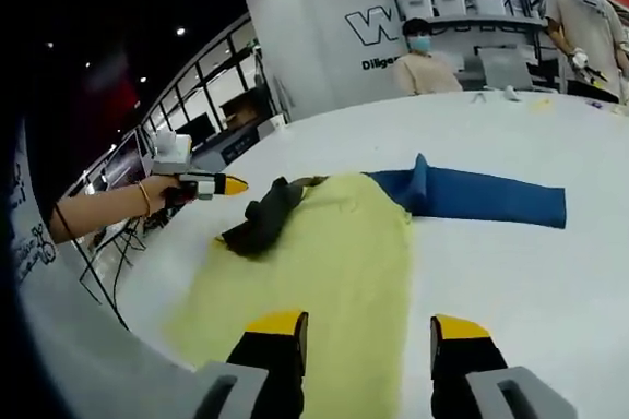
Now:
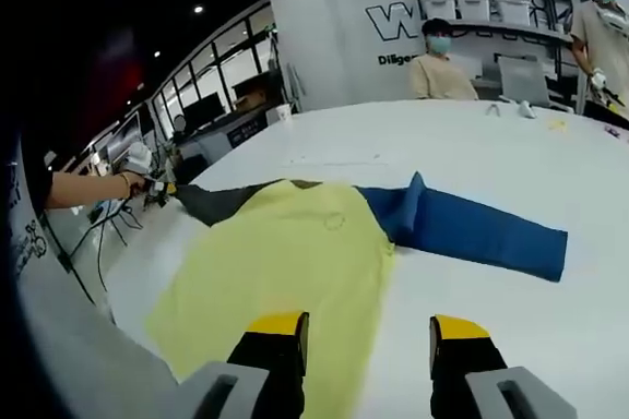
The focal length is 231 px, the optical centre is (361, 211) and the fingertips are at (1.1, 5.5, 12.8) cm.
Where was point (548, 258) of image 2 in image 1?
[550, 210]
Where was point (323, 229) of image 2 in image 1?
[339, 214]
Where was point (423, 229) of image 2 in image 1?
[435, 199]
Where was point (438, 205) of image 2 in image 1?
[444, 179]
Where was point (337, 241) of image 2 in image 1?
[354, 222]
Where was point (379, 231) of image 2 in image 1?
[394, 206]
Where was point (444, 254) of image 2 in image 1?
[458, 217]
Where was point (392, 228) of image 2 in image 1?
[406, 201]
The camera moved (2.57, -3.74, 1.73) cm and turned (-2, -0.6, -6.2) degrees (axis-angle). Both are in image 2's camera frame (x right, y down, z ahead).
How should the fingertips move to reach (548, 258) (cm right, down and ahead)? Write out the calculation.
In image 1: (550, 210)
Lens distortion: too large to triangulate
Depth by eye ≈ 20.5 cm
Right of the camera ≈ 22.3 cm
Down from the camera ≈ 5.6 cm
From the fingertips = (right, down, depth) - fingertips = (22.3, 5.6, 20.5) - (1.1, 5.5, 12.8) = (21.2, 0.1, 7.7) cm
Would closing now pinch that exact spot? no
